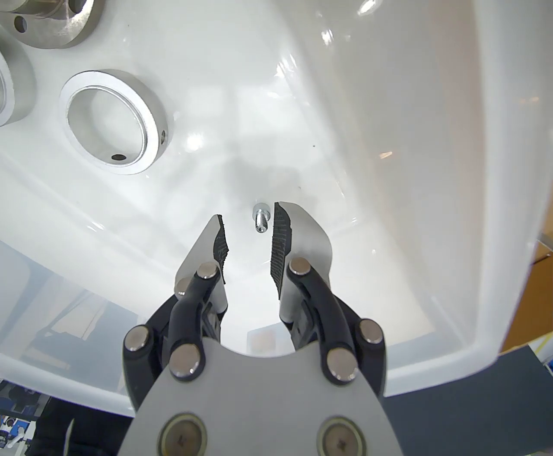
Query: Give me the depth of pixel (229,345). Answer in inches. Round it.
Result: 12 inches
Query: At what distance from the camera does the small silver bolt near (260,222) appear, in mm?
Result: 140 millimetres
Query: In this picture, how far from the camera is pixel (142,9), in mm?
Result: 80 millimetres
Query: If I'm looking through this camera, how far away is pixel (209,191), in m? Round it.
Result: 0.14 metres
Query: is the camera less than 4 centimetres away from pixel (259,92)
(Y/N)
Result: N
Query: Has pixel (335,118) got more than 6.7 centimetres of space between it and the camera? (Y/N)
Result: Y
